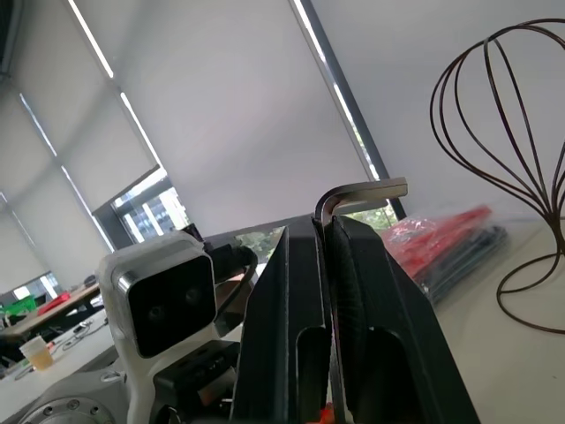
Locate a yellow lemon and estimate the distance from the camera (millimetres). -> The camera can't see the yellow lemon from here.
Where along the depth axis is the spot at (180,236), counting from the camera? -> About 171 mm from the camera.
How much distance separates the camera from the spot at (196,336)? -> About 177 mm.
